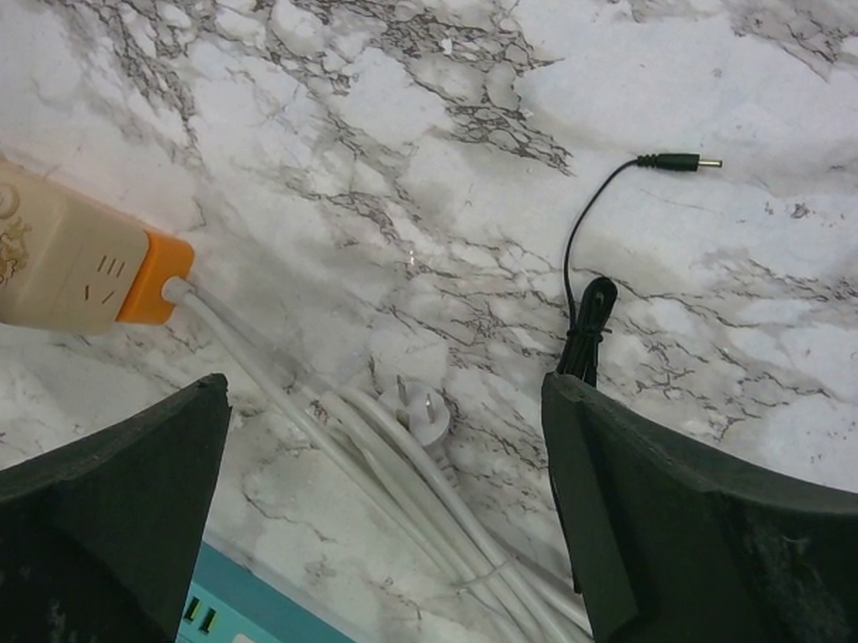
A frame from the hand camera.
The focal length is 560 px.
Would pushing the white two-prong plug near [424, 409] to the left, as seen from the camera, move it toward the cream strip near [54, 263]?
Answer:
yes
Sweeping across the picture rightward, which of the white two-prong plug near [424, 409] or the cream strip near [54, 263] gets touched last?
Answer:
the white two-prong plug
